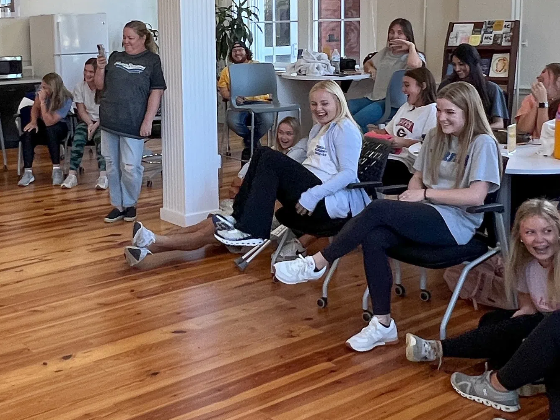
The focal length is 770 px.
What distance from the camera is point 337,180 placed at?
12.8ft

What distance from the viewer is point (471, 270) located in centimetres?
393

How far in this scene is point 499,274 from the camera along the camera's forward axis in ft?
13.1

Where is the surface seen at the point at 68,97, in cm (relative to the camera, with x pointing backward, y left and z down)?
(-685, 195, -103)

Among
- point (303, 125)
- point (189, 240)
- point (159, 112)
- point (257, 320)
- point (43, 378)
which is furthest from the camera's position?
point (303, 125)

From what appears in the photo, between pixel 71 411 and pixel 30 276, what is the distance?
159 cm

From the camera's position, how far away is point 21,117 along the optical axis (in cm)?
696

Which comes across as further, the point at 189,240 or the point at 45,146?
the point at 45,146

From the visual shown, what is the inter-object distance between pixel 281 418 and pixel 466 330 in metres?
1.25

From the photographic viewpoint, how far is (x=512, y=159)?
3.76 m

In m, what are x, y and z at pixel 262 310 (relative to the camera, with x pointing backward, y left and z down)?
(-3.87, 0.10, 0.48)

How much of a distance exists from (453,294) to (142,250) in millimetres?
1692

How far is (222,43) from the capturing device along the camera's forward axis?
9.85 m

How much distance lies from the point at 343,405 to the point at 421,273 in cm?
149

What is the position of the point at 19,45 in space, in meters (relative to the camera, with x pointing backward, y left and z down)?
(-9.02, 3.21, -2.01)

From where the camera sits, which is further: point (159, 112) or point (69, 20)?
point (69, 20)

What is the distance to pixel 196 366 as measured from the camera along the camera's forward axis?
3.24 m

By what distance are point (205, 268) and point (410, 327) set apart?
4.21 ft

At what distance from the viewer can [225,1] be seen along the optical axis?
1028 cm

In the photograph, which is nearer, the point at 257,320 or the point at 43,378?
the point at 43,378

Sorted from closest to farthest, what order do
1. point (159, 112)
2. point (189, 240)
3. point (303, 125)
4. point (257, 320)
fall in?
point (257, 320) → point (189, 240) → point (159, 112) → point (303, 125)

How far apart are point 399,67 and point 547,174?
3010mm

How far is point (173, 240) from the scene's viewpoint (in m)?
4.45
